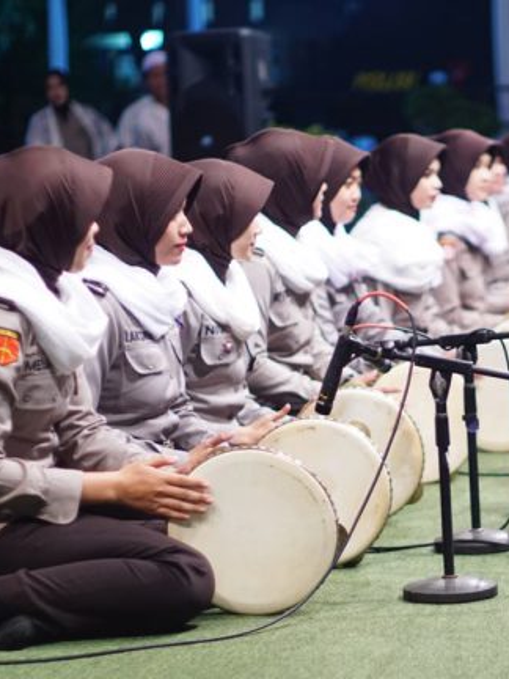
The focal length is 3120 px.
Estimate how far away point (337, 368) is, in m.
7.870
